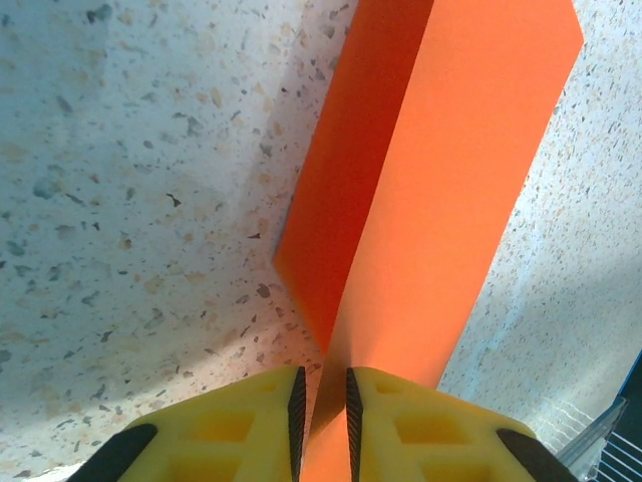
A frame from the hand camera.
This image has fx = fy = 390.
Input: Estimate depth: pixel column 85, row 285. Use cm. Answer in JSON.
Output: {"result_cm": 7.6}
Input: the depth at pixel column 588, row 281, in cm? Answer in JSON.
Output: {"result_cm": 26.3}
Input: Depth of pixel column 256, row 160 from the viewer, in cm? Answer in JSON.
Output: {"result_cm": 8.7}
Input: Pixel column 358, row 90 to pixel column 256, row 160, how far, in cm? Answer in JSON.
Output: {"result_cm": 2.8}
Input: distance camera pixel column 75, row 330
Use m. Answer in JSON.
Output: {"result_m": 0.078}
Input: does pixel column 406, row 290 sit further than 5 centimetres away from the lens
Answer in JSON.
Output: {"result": true}
